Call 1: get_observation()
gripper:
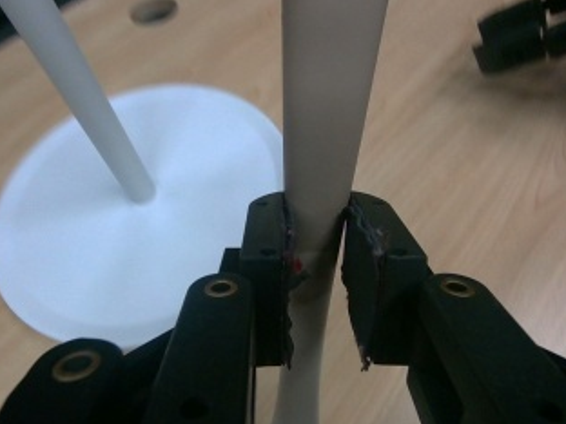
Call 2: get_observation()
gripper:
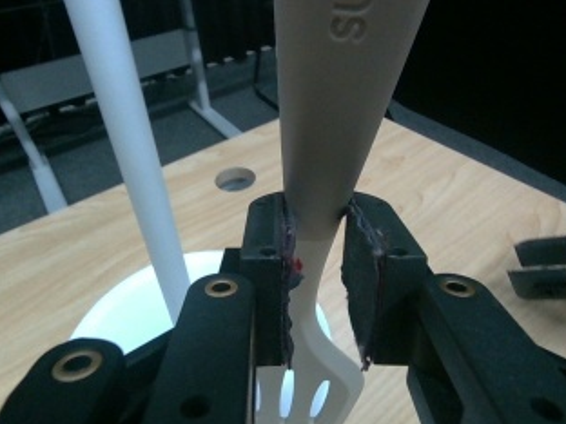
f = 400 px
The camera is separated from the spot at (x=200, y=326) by 0.062m.
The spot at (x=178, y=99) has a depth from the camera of 2.062m.
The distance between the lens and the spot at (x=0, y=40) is 1.404m.
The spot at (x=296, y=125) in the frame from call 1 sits 0.083m from the camera.
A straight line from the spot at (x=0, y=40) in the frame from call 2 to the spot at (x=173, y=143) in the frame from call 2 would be 0.704m long.
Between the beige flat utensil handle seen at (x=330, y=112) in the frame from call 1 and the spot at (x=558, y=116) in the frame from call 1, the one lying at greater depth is the spot at (x=558, y=116) in the frame from call 1.
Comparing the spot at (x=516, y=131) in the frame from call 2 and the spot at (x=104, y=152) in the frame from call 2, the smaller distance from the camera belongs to the spot at (x=516, y=131) in the frame from call 2.
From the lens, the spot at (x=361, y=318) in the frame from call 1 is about 0.087m away.
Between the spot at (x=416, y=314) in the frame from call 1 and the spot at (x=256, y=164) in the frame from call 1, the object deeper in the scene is the spot at (x=256, y=164) in the frame from call 1.
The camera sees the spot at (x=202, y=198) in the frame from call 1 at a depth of 0.266m.
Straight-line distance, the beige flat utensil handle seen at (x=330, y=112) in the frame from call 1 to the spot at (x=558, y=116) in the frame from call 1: 0.289m.
